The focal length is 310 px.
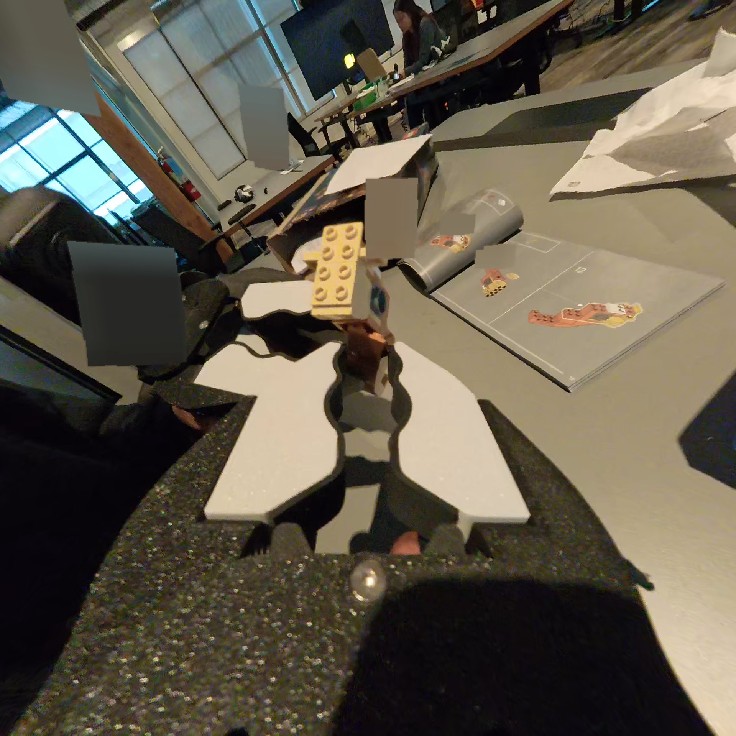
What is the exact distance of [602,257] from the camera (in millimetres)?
267

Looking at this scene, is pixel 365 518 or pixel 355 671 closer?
pixel 355 671

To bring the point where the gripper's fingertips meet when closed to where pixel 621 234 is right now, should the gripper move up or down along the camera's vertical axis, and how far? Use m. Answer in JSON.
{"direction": "up", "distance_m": 0.111}

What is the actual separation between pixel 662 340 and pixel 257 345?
265mm

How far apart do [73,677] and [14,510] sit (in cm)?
23.0

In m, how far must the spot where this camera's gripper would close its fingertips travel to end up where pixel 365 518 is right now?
0.137

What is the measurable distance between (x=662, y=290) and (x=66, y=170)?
7.540 m

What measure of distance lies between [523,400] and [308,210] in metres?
0.495

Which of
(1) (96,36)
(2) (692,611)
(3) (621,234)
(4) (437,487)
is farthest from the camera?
(1) (96,36)

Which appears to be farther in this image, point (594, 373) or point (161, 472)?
point (161, 472)

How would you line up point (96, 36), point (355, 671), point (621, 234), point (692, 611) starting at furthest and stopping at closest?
1. point (96, 36)
2. point (621, 234)
3. point (692, 611)
4. point (355, 671)

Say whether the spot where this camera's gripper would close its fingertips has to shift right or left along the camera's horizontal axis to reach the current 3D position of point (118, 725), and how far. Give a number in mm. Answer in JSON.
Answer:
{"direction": "left", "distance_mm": 29}

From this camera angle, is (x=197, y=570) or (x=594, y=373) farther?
(x=594, y=373)

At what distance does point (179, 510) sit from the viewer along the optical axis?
63 mm

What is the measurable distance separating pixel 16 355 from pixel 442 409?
892 millimetres

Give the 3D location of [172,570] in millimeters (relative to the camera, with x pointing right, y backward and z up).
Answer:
(-34, -54, -35)

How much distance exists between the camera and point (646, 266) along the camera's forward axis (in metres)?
0.241

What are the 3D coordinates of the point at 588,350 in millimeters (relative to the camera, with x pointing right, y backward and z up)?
(156, -218, 12)

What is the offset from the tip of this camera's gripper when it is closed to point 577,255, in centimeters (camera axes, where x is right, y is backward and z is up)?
(19.1, -13.8, 9.3)

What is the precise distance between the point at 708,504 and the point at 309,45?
6.690 metres

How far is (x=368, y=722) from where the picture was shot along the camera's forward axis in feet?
0.122

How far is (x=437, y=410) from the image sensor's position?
90 mm

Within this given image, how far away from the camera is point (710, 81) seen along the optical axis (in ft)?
0.896

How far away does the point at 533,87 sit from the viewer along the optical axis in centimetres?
209.1

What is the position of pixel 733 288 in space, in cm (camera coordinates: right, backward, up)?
(24.0, -20.3, 5.2)

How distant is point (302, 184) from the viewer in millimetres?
1741

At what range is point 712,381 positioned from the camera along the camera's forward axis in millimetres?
176
